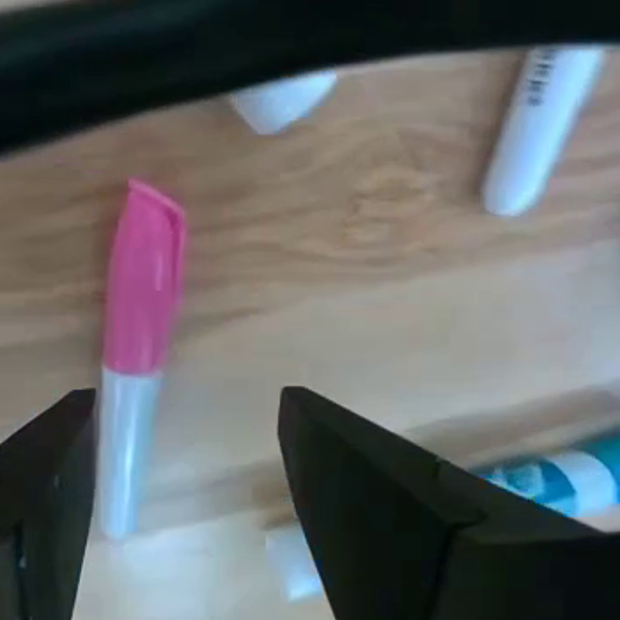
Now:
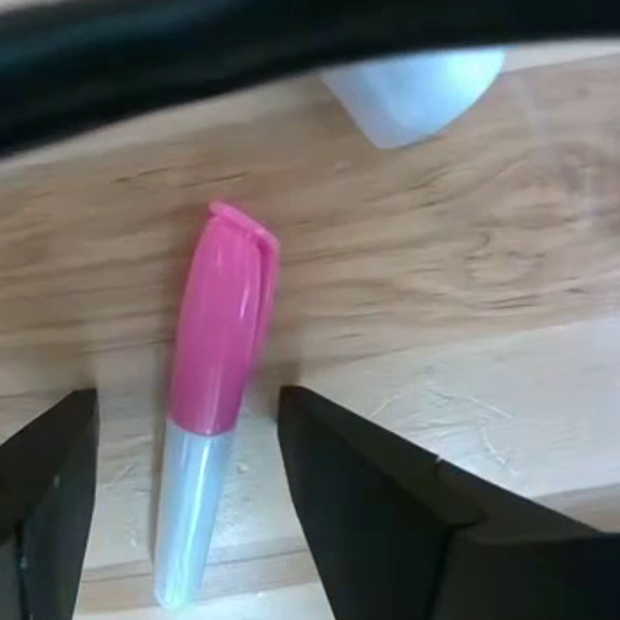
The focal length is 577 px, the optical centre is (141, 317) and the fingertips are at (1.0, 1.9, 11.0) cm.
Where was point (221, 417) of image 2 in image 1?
[148, 360]
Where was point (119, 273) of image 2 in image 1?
[54, 242]
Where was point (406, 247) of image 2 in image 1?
[291, 216]
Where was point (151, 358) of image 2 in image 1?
[85, 314]
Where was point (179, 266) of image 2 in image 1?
[105, 235]
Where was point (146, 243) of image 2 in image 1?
[77, 216]
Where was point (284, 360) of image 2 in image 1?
[199, 313]
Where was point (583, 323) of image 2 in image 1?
[439, 275]
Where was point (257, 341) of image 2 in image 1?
[175, 297]
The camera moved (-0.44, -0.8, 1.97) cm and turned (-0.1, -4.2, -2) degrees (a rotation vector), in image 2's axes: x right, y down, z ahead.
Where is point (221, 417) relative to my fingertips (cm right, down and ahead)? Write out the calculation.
In image 1: (148, 360)
Lens distortion: small
With the camera's turn undone = (148, 360) rotated by (0.1, 4.2, 2) degrees = (189, 360)
Shift in y = 360 - 417 = -57 px
Pixels from centre = 360 - 317 = 43 px
Depth = (focal length × move down - pixels from centre × move ahead) / shift = (577 × (-0.8) - 43 × 1.97) / (-57) = (-461.6 - 84.71) / (-57) = -546.31 / (-57) = 9.6 cm
Right of the camera = (x - centre x) × depth / focal length = (221 - 141) × 9.6 / 577 = 1.3 cm
Down from the camera = (y - centre y) × depth / focal length = (417 - 317) × 9.6 / 577 = 1.7 cm
From the fingertips = (right, down, depth) - fingertips = (1.3, 1.7, 9.6) - (1.0, 1.9, 11.0) = (0.3, -0.2, -1.4) cm
Between the fingers? yes
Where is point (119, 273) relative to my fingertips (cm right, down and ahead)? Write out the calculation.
In image 1: (54, 242)
Lens distortion: small
With the camera's turn undone = (54, 242) rotated by (0.1, 4.2, 2) degrees = (99, 239)
Shift in y = 239 - 273 = -34 px
Pixels from centre = 239 - 317 = -78 px
Depth = (focal length × move down - pixels from centre × move ahead) / shift = (577 × (-0.8) - (-78) × 1.97) / (-34) = (-461.6 - (-153.66)) / (-34) = -307.94 / (-34) = 9.1 cm
Right of the camera = (x - centre x) × depth / focal length = (119 - 141) × 9.1 / 577 = -0.3 cm
Down from the camera = (y - centre y) × depth / focal length = (273 - 317) × 9.1 / 577 = -0.7 cm
From the fingertips = (right, down, depth) - fingertips = (-0.3, -0.7, 9.1) - (1.0, 1.9, 11.0) = (-1.3, -2.6, -1.9) cm
Between the fingers? no
